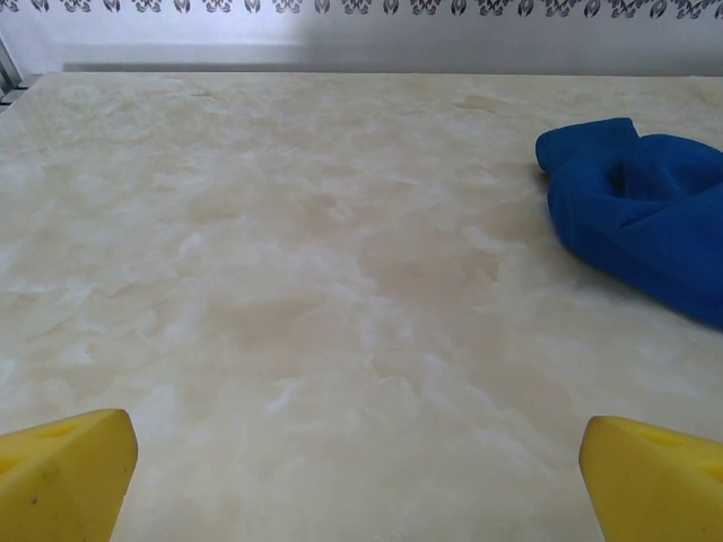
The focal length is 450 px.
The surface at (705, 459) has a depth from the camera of 2.9 inches.
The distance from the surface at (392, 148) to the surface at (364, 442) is 8.0 inches.
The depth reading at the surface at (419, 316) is 8.1 inches.
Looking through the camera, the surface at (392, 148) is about 11.9 inches away.
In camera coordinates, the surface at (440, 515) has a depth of 5.8 inches.
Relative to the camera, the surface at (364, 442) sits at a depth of 6.5 inches.
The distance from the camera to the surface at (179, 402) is 6.8 inches.
